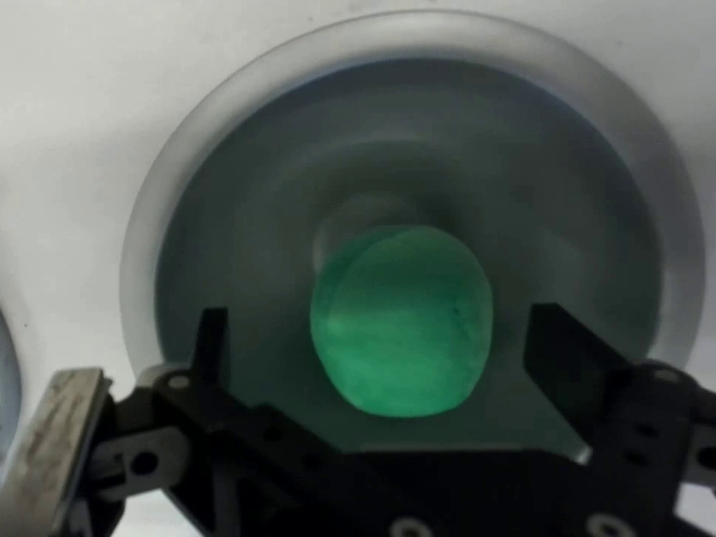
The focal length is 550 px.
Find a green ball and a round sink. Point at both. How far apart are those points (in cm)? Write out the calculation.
Green ball: pixel (403, 324), depth ≈ 14.5 cm
Round sink: pixel (145, 246), depth ≈ 16.2 cm
Offset in the image plane ≈ 7.6 cm
Depth offset = 16.2 − 14.5 = 1.7 cm
Straight-line distance = √(offset in the image plane² + depth offset²) = √(7.6² + 1.7²) = 7.8 cm
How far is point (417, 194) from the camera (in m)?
0.159
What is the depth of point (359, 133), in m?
0.153
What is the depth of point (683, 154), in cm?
14.7
